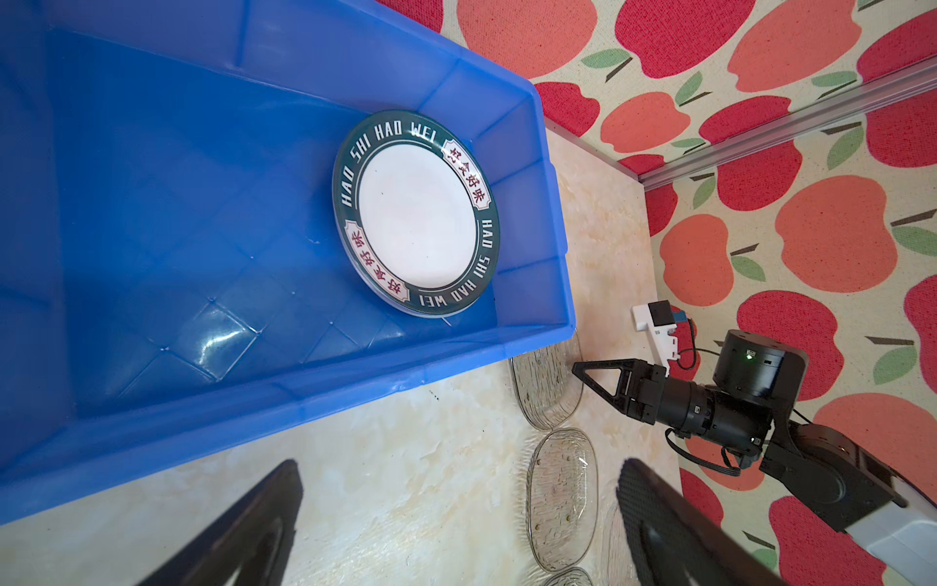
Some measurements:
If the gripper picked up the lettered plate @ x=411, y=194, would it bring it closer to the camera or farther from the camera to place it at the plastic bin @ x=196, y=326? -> Closer.
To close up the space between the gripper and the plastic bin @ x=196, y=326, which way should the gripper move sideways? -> Left.
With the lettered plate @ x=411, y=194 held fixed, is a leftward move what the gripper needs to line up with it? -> Yes.
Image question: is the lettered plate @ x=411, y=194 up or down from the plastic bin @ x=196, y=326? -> Up.
